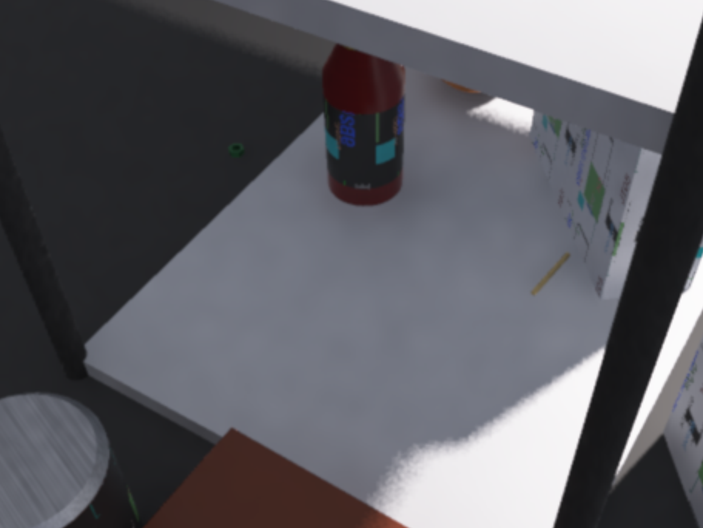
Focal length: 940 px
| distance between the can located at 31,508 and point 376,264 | 28cm |
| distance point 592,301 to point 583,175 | 8cm |
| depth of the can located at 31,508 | 36cm |
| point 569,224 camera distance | 60cm |
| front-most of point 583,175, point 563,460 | Point 563,460 |
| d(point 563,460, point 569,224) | 17cm |
